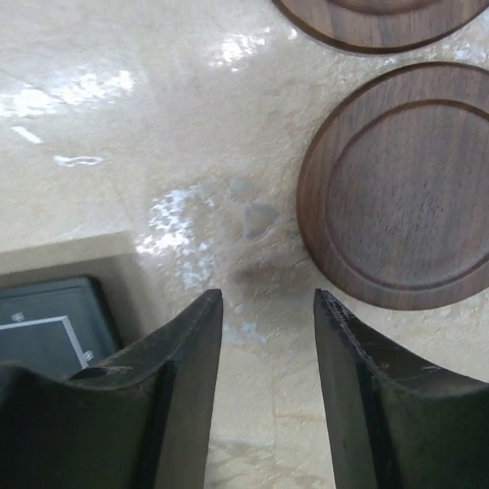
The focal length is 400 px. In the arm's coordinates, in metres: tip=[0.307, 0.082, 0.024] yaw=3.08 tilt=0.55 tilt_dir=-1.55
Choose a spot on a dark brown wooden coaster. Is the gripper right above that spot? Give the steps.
Dark brown wooden coaster: at (425, 185)
Going straight down, the gripper lands at: (270, 283)
Error right in the picture ~ 0.055 m
Error up in the picture ~ 0.041 m
Picture right, in the arm's axes = (cos(yaw), sin(yaw)) = (cos(3.08), sin(3.08)) = (-0.998, 0.062)
Picture up, in the arm's axes = (-sin(yaw), cos(yaw)) = (-0.062, -0.998)
Move = error right * picture right + error up * picture up = 0.055 * (-0.998, 0.062) + 0.041 * (-0.062, -0.998) = (-0.057, -0.038) m
Goal = tip + move = (0.307, 0.082) + (-0.057, -0.038) = (0.250, 0.044) m
Length of the move = sqrt((-0.057)**2 + (-0.038)**2) = 0.069 m
Lined up (within 0.02 m)? 0.069 >= 0.02, so no
